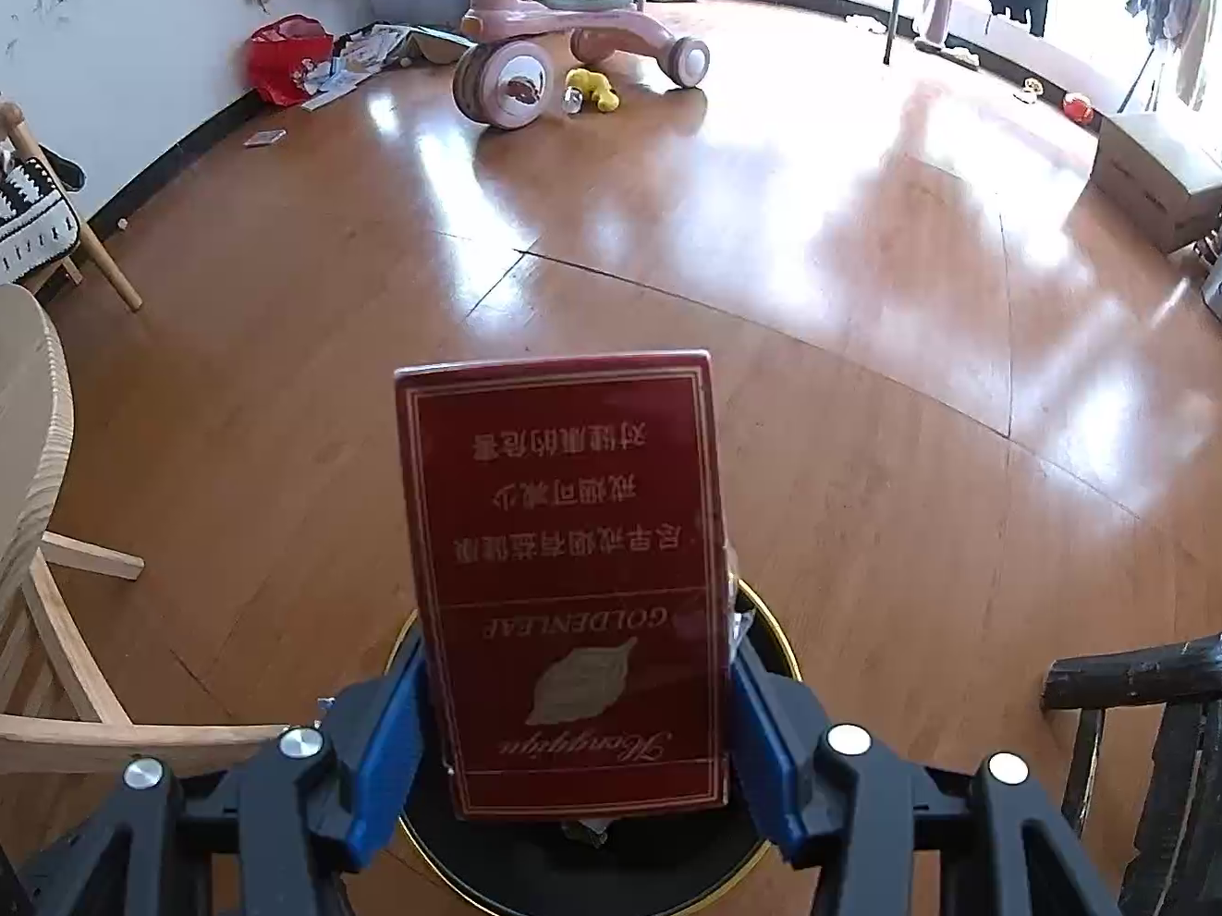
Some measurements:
<question>Down or up in the picture: which way must the red bag located at (298, 44) go to end up at the red cigarette box located at (560, 486)?</question>
<answer>down</answer>
<question>Against the red bag located at (298, 44), is the red cigarette box located at (560, 486) nearer to or farther from the camera? Reply closer or farther.</question>
<answer>closer</answer>
<question>left or right: which way does the red cigarette box located at (560, 486) go to reach the red bag located at (298, 44)?</question>
<answer>left</answer>
<question>Can you tell me if the red cigarette box located at (560, 486) is narrow enough for a gripper that opens to 30 mm? True or false?</question>
<answer>false</answer>
